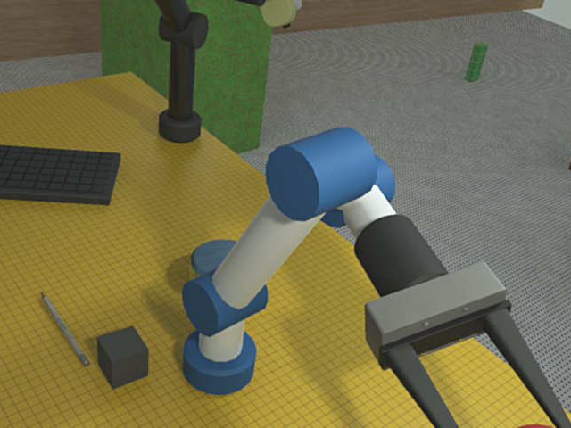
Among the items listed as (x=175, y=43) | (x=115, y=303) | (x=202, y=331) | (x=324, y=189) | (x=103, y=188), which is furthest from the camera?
(x=175, y=43)

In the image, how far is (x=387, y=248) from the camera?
57.9 cm

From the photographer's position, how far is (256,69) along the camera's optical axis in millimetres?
2726

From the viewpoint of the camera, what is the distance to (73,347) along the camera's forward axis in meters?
0.735

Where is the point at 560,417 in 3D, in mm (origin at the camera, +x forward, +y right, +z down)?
(481, 192, 142)

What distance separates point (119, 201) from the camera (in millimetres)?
980

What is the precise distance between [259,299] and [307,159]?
229mm

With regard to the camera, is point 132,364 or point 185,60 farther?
point 185,60

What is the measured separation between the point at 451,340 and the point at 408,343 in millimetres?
42

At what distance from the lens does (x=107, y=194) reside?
0.966 m

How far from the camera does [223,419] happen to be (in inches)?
26.98

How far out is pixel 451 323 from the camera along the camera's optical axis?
538mm

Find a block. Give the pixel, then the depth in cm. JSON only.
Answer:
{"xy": [122, 357], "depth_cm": 68.6}

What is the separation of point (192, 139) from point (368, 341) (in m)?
0.660

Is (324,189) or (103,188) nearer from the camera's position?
(324,189)

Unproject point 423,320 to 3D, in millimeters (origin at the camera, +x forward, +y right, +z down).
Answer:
(527, 105, 81)

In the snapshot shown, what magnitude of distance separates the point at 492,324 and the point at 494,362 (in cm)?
28.8

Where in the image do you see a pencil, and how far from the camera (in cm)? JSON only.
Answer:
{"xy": [65, 331], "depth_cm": 75.0}

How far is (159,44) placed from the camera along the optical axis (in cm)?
257.5

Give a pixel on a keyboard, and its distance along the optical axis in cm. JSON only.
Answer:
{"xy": [16, 171], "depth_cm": 98.2}
